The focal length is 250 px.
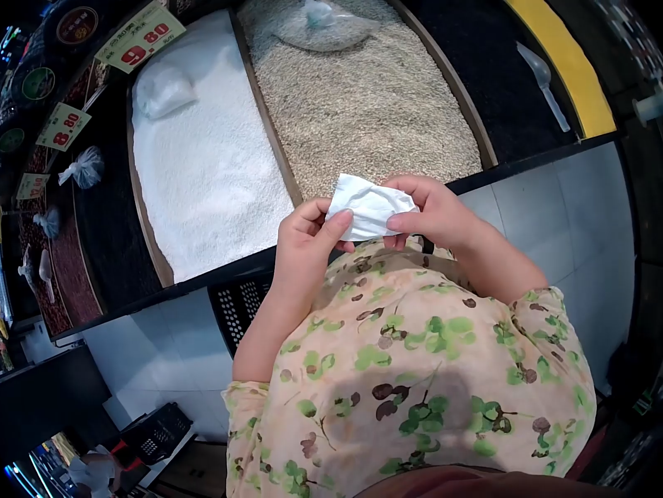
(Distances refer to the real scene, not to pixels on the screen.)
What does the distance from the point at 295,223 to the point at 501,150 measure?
19.71 inches

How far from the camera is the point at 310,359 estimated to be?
243 mm

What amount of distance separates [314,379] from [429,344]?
0.114m

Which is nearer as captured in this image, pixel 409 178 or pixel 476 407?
pixel 476 407

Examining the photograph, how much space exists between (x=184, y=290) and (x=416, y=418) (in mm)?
605

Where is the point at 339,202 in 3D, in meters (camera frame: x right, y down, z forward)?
(0.008, -0.045, 0.243)

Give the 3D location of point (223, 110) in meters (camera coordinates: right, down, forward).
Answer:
(-0.231, -0.298, 0.454)

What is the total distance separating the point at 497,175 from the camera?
0.436 m

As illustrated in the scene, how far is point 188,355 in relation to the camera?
158.2cm

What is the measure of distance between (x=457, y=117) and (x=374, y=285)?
0.417m

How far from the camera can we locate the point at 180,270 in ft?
1.820

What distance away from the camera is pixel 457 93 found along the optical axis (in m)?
0.422

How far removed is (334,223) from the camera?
242 mm

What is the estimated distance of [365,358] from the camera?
0.228m

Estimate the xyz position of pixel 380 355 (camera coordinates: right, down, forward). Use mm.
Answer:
(47, 102, 225)

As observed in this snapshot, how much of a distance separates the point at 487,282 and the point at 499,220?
1247 millimetres

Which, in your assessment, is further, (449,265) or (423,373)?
(449,265)

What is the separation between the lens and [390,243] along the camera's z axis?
0.274 metres

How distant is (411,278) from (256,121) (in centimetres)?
41.8

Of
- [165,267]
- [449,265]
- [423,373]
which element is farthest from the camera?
[165,267]

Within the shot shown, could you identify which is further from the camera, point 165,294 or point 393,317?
point 165,294

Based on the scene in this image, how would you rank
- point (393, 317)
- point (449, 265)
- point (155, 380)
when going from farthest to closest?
point (155, 380) → point (449, 265) → point (393, 317)

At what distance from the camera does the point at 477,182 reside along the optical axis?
44.7cm
